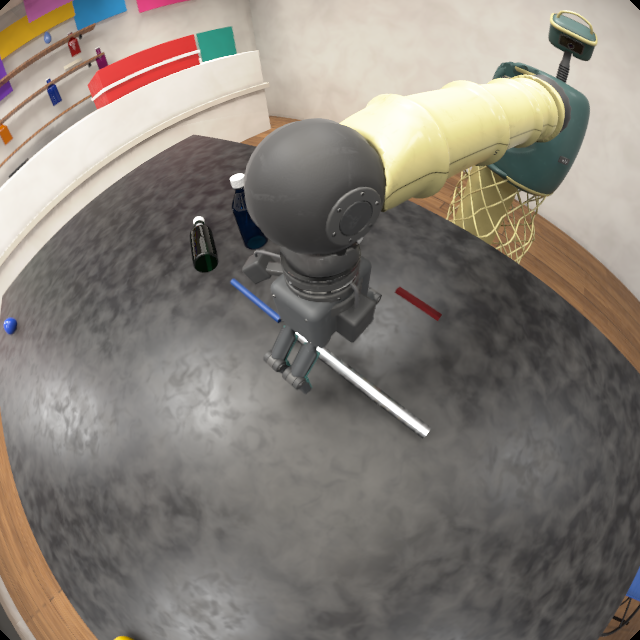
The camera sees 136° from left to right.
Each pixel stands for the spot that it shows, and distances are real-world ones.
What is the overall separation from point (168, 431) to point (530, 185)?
129.2cm

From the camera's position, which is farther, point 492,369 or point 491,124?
point 492,369

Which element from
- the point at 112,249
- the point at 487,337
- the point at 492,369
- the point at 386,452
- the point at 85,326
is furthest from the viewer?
the point at 112,249

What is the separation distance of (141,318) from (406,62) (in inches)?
135.85

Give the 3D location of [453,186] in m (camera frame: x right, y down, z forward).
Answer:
(1.407, -1.407, 2.349)

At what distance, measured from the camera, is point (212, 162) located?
30.54 inches

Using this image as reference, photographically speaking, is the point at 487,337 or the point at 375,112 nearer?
the point at 375,112

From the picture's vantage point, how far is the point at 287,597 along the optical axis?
0.22 m

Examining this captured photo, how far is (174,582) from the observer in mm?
218

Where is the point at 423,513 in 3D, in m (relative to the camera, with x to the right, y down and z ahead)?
(0.138, 0.258, 0.275)

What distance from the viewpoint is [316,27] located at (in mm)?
1988

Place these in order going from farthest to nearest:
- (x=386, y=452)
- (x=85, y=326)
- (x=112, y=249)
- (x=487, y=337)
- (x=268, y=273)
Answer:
(x=112, y=249)
(x=85, y=326)
(x=487, y=337)
(x=386, y=452)
(x=268, y=273)

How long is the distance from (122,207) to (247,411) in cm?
85.6

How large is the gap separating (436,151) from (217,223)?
1.853ft

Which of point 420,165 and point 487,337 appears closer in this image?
point 420,165

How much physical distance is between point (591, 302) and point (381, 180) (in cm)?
284.4

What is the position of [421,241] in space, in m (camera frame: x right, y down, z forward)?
(0.211, -0.163, 0.515)

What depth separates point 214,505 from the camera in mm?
292

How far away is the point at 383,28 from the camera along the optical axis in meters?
1.64

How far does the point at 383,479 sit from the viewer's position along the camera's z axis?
0.30m

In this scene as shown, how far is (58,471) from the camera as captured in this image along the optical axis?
288 millimetres

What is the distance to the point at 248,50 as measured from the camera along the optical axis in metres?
2.63

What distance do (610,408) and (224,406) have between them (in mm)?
740
